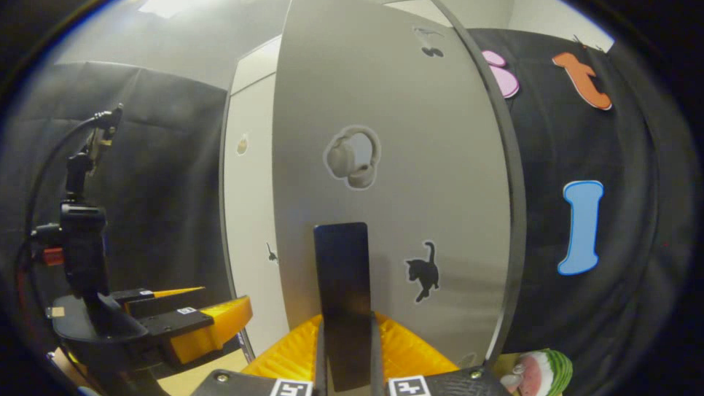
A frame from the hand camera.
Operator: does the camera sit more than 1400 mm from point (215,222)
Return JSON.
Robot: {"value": false}
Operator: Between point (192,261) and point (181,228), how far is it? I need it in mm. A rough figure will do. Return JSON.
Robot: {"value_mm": 126}
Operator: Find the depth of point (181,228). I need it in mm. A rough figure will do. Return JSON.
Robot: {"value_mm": 596}
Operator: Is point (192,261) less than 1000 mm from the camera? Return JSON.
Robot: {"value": true}
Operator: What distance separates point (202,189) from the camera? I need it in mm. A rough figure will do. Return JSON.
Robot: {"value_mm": 675}
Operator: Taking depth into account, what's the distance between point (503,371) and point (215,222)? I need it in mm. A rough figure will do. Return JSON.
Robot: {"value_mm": 1164}
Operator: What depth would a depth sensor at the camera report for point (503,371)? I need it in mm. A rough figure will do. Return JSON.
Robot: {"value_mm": 445}
